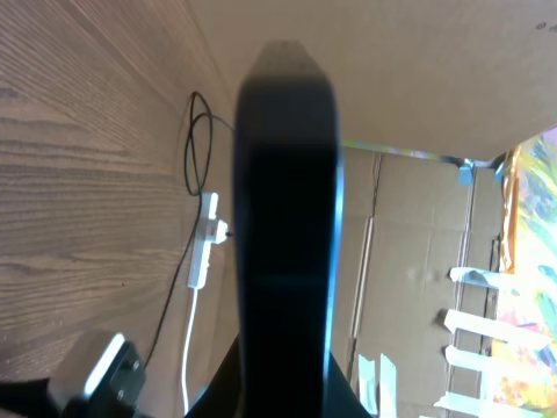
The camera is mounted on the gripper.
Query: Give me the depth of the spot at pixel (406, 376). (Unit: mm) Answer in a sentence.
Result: From the viewpoint of this photo, the spot at pixel (406, 376) is 1160 mm away.
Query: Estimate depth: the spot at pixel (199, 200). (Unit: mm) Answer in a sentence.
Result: From where the picture was taken, the spot at pixel (199, 200) is about 793 mm away.
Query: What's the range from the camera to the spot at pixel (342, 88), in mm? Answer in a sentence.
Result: The estimated depth of the spot at pixel (342, 88) from the camera is 819 mm.
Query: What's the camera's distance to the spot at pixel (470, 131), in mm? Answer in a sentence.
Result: Seen from the camera, the spot at pixel (470, 131) lies at a depth of 958 mm.
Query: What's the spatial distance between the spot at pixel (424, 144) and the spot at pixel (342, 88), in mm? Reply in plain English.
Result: Straight-line distance, the spot at pixel (424, 144) to the spot at pixel (342, 88): 426 mm.
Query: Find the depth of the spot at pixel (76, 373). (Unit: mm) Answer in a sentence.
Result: Looking through the camera, the spot at pixel (76, 373) is about 213 mm away.
